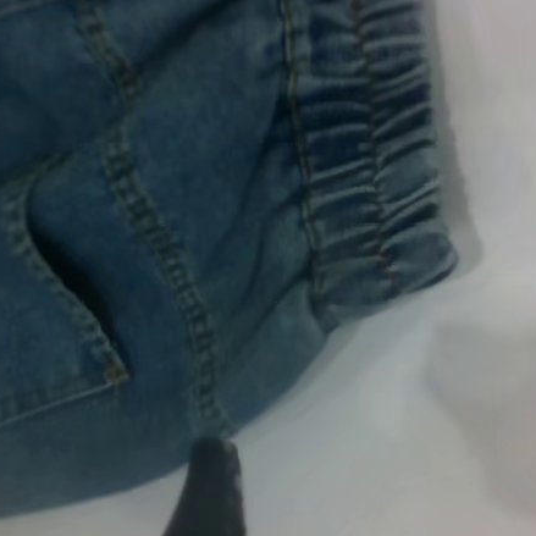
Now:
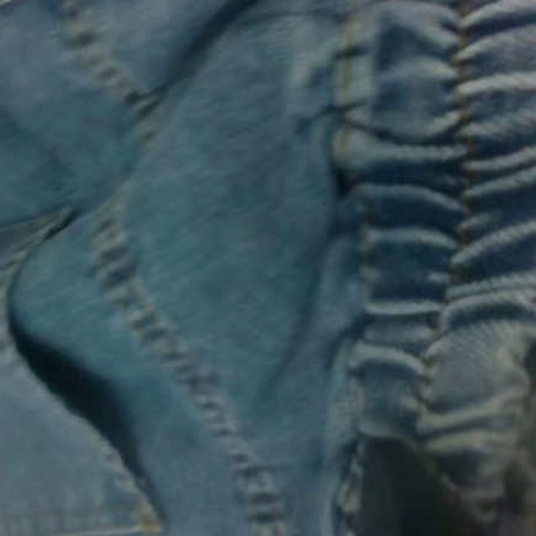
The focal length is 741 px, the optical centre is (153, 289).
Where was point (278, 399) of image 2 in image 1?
[224, 253]
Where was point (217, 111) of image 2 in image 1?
[189, 65]
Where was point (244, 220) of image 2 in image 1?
[207, 130]
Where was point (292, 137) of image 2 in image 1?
[237, 78]
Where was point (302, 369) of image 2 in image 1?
[240, 229]
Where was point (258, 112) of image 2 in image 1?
[216, 64]
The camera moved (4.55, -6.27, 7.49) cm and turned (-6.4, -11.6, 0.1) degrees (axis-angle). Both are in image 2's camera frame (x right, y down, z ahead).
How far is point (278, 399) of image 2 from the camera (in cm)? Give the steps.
Match in image 1: (224, 253)
Lens distortion: small
Corrected for the turn = (224, 253) rotated by (6.4, 11.6, -0.1) degrees = (382, 165)
Shift in y = 165 - 399 = -234 px
Pixels from centre = 165 - 289 = -124 px
Depth = (focal length * move down - pixels from centre * move ahead) / shift = (741 * (-6.27) - (-124) * 7.49) / (-234) = (-4646.07 - (-928.76)) / (-234) = -3717.31 / (-234) = 15.9 cm
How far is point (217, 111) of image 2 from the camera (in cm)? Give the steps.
Match in image 1: (189, 65)
Lens distortion: small
Corrected for the turn = (189, 65) rotated by (6.4, 11.6, -0.1) degrees = (348, -38)
Shift in y = -38 - 111 = -149 px
Pixels from centre = -38 - 289 = -327 px
Depth = (focal length * move down - pixels from centre * move ahead) / shift = (741 * (-6.27) - (-327) * 7.49) / (-149) = (-4646.07 - (-2449.23)) / (-149) = -2196.84 / (-149) = 14.7 cm
